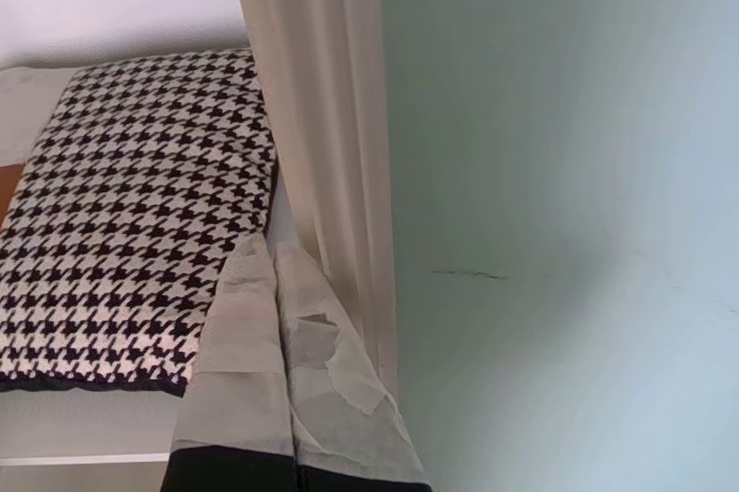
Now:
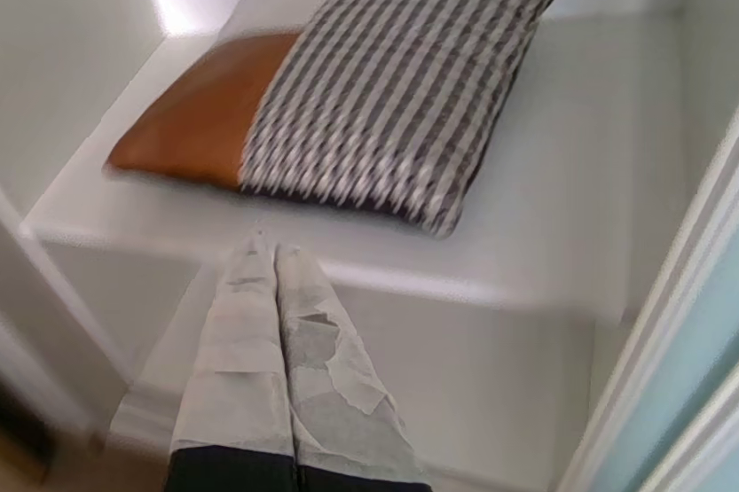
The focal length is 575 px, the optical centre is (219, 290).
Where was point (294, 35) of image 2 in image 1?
[20, 165]
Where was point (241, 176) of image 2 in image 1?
out of view
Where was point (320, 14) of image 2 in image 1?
[47, 133]
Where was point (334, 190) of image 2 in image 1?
[99, 367]
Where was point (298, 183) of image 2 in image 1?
[57, 366]
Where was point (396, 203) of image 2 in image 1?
[173, 373]
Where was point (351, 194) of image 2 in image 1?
[121, 370]
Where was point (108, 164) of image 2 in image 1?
out of view
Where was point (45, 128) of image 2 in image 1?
out of view
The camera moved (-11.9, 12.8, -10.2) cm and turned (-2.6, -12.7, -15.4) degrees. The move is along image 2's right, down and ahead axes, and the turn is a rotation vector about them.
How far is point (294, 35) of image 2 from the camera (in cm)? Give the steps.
Same point in image 1: (20, 165)
Lens distortion: small
Corrected for the turn = (20, 165) rotated by (2.6, 12.7, 15.4) degrees = (193, 113)
Parallax in x = 193 - 294 = -101 px
Pixels from centre = 193 - 219 = -26 px
Depth = (focal length * move right - pixels from centre * move ahead) / parallax = (575 * (-11.9) - (-26) * (-10.2)) / (-101) = (-6842.5 - 265.2) / (-101) = -7107.7 / (-101) = 70.4 cm
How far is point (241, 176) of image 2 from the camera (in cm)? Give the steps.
Same point in image 1: out of view, so can't triangulate
Depth ≈ 63.0 cm
